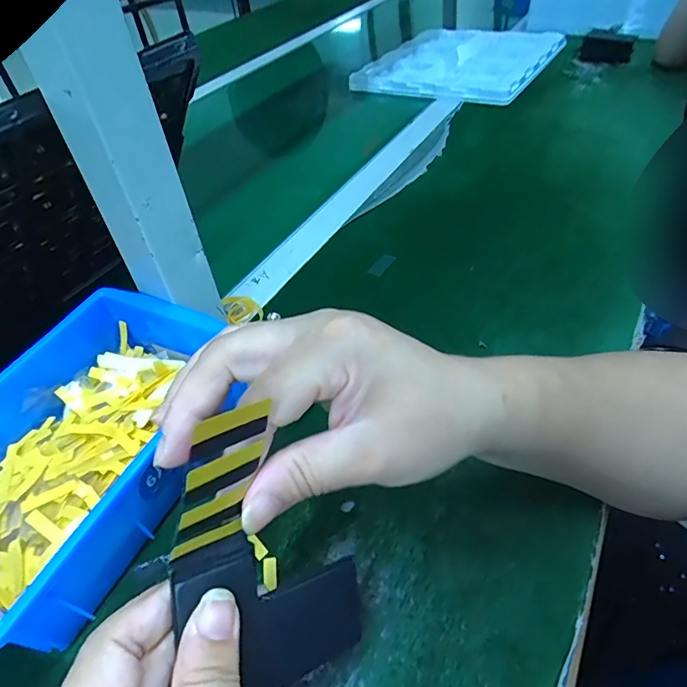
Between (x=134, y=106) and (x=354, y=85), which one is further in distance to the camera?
(x=354, y=85)

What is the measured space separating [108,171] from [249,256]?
1.905m

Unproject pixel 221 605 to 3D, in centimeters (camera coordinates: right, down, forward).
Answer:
(-4.1, 8.8, 15.7)

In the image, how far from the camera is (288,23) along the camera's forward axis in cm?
138.9

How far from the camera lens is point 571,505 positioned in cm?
27.9

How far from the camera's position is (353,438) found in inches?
6.40

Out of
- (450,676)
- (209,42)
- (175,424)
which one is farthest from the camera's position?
(209,42)

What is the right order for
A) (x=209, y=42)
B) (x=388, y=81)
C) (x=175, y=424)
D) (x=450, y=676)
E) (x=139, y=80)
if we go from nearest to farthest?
(x=175, y=424) < (x=450, y=676) < (x=139, y=80) < (x=388, y=81) < (x=209, y=42)

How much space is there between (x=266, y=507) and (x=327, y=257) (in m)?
0.333

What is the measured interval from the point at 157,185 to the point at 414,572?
0.897 feet

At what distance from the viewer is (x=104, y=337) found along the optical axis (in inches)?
14.08

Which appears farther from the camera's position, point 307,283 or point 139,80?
point 307,283

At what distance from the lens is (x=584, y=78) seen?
746mm

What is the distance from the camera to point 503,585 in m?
0.250

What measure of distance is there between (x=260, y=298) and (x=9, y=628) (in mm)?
288

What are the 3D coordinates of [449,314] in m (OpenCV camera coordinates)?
(0.094, -0.026, 0.417)

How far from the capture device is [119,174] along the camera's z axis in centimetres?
26.5

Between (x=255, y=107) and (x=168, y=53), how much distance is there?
52.09 inches

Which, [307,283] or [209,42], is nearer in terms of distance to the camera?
[307,283]

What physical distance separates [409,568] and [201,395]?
0.166m

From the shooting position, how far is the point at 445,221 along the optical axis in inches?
20.33

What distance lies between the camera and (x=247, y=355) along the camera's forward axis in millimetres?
173

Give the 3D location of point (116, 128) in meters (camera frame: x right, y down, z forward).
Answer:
(-0.123, -0.117, 0.253)
